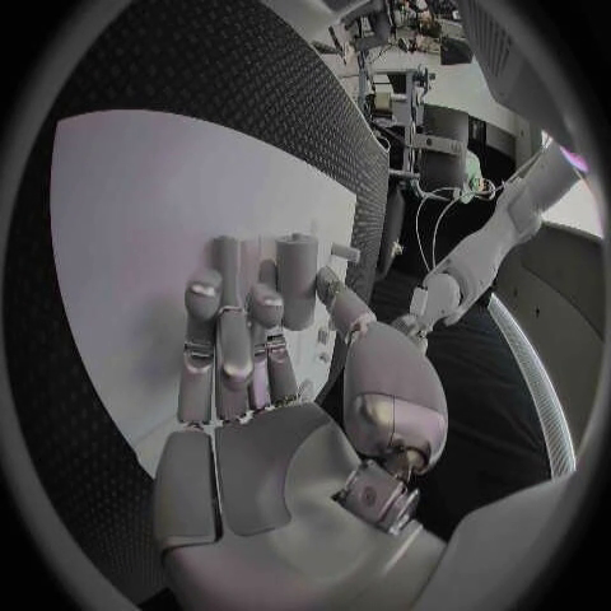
What is the true 3D distance from the surface at x=433, y=176 to the surface at x=428, y=303? 99.2 cm
What is the true 3D distance from the surface at x=393, y=213 to the surface at x=217, y=223? 139.2 cm
What is the true 3D distance from the surface at x=232, y=210 to the surface at x=285, y=223? 6.3 cm
In terms of distance to the camera, which is greater: the surface at x=217, y=223 or the surface at x=428, y=303? the surface at x=428, y=303
Which is the more distant of the surface at x=337, y=162 and the surface at x=433, y=176? the surface at x=433, y=176
At what distance from the camera does the surface at x=393, y=213 appear? 115.0 cm
What's the depth to the surface at x=285, y=223? 16.6 cm
